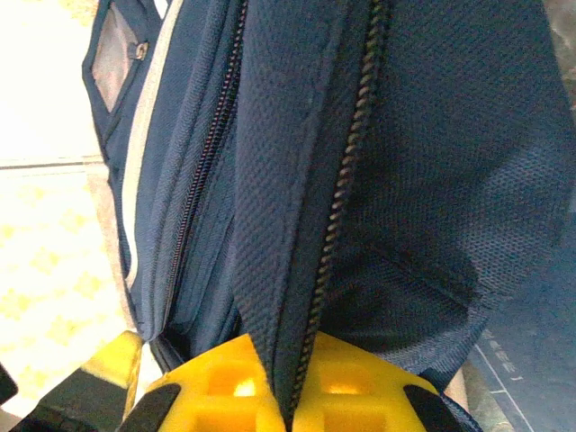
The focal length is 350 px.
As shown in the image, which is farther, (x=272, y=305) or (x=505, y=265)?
(x=505, y=265)

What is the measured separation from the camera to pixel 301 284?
6.1 cm

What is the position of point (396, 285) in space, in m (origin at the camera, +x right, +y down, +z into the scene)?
(0.028, 0.020, 0.095)

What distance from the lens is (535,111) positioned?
0.269 ft

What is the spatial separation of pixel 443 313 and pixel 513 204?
1.29 inches

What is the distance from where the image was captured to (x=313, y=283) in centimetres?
6.2

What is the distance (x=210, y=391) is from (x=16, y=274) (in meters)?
0.789

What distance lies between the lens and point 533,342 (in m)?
0.147

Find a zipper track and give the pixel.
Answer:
(346,193)

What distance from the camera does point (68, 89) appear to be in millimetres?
557

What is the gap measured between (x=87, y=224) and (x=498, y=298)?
0.839 meters

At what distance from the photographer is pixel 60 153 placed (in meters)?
0.731

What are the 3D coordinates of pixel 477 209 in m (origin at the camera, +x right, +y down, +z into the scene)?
(0.046, -0.001, 0.086)

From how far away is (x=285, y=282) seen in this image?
0.061m

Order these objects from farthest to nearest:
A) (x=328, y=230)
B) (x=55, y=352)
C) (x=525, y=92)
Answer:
(x=55, y=352), (x=525, y=92), (x=328, y=230)

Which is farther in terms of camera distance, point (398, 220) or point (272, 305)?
point (398, 220)

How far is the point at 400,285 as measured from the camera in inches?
3.74

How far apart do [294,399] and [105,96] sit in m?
0.386
